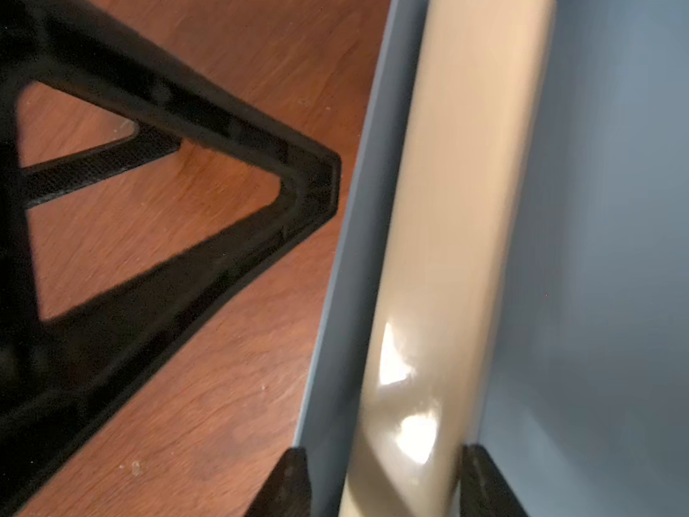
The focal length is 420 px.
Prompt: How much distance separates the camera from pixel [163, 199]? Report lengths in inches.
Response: approx. 6.6 inches

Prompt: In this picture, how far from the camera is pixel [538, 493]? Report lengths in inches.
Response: approx. 4.4 inches

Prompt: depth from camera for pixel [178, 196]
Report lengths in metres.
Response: approx. 0.166 metres

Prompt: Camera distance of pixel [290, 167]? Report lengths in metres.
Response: approx. 0.090 metres

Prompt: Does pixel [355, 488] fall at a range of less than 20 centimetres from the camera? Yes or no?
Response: yes

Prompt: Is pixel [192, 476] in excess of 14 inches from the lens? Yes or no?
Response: no

